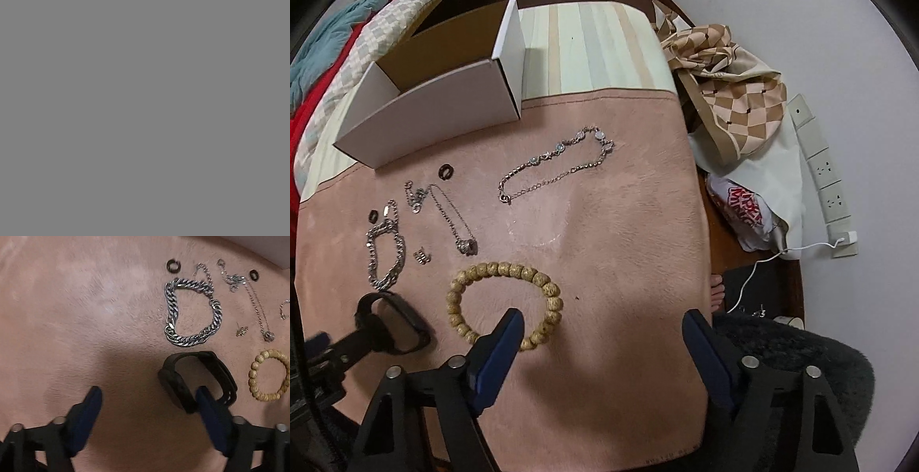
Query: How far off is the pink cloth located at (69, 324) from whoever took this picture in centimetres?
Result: 11.2
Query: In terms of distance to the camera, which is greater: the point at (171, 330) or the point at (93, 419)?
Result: point at (171, 330)
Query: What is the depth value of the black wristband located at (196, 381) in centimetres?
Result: 12.1
